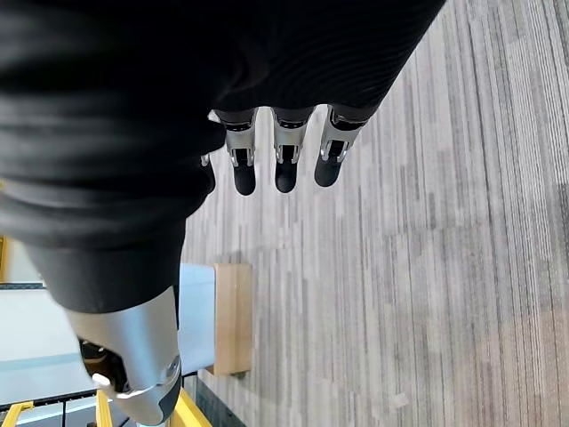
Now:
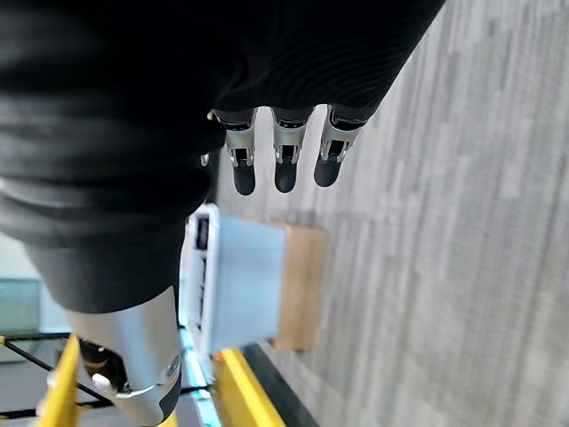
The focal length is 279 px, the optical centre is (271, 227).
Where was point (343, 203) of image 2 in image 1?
[258, 240]
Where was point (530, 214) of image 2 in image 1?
[351, 226]
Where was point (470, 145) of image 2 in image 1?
[318, 188]
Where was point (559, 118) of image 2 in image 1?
[353, 167]
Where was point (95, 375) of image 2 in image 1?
on the gripper
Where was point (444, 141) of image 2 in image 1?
[305, 187]
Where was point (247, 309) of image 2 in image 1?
[186, 338]
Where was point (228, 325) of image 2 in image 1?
hidden
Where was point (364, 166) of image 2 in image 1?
[267, 210]
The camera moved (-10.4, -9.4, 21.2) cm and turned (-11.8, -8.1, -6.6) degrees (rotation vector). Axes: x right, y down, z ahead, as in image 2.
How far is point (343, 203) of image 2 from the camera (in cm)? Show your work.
Match in image 1: (258, 240)
Lens distortion: small
Without the rotation = (258, 240) rotated by (11.8, 8.1, 6.6) degrees = (300, 183)
Shift in x = 300 − 343 = -43 px
Pixels from centre = 300 − 271 = 29 px
Depth = (focal length × move right − pixels from centre × move ahead) / shift = (279 × (-10.4) − 29 × 21.2) / (-43) = (-2901.6 − 614.8) / (-43) = -3516.4 / (-43) = 81.8 cm
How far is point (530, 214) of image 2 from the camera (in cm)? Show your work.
Match in image 1: (351, 226)
Lens distortion: small
Without the rotation = (351, 226) rotated by (11.8, 8.1, 6.6) degrees = (401, 178)
Shift in x = 401 − 530 = -129 px
Pixels from centre = 401 − 271 = 130 px
Depth = (focal length × move right − pixels from centre × move ahead) / shift = (279 × (-10.4) − 130 × 21.2) / (-129) = (-2901.6 − 2756) / (-129) = -5657.6 / (-129) = 43.9 cm
